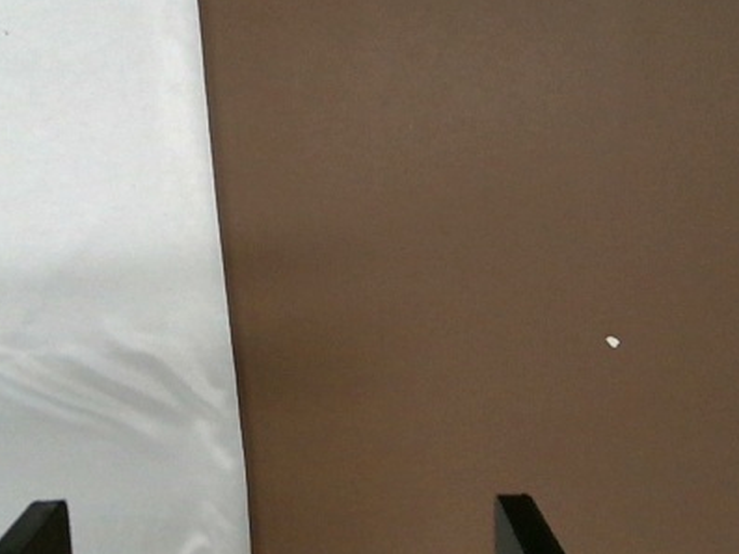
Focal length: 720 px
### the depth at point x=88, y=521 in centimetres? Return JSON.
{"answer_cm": 58.6}

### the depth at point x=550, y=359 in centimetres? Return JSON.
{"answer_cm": 57.9}

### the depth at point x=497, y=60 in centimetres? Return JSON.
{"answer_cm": 54.0}

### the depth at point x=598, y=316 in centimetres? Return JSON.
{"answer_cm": 57.5}

